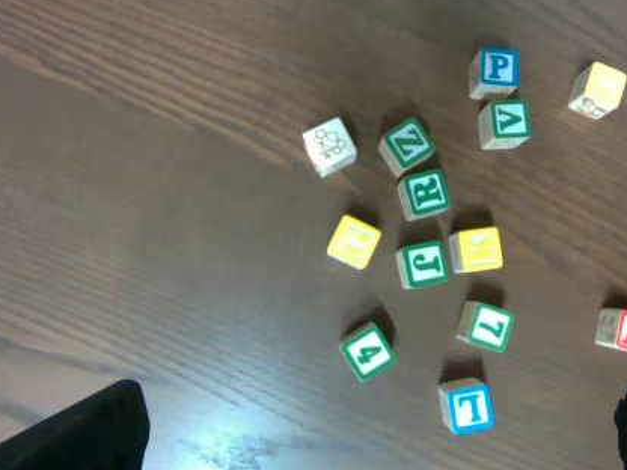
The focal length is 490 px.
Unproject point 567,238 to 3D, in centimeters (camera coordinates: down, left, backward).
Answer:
(0.3, -20.7, -37.6)

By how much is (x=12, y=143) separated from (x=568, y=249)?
17.15 inches

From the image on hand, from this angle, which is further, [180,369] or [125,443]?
[180,369]

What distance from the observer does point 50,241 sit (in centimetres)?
38.4

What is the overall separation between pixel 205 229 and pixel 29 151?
14.2 cm

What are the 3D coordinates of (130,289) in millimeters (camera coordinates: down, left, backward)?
(41, 133, -379)

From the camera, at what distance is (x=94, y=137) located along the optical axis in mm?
392

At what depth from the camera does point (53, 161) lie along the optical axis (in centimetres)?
39.0

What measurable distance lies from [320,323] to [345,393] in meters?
0.06

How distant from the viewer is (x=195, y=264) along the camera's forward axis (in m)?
0.38

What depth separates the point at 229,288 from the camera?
0.38 meters

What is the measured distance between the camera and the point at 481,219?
0.38 m

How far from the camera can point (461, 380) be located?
355 mm

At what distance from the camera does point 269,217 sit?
1.255 ft

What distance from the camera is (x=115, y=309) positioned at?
0.38m

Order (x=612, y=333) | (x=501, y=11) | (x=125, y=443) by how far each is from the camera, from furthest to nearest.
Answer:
(x=501, y=11)
(x=612, y=333)
(x=125, y=443)

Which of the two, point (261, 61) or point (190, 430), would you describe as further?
point (261, 61)

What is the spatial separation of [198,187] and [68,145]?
3.95 inches

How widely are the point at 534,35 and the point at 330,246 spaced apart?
25.3 cm

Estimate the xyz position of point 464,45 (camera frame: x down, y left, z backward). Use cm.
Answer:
(-15.8, -12.6, -39.5)

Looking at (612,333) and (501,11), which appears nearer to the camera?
(612,333)

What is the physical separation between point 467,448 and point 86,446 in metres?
0.34

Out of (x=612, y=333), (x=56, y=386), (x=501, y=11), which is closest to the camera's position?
(x=612, y=333)
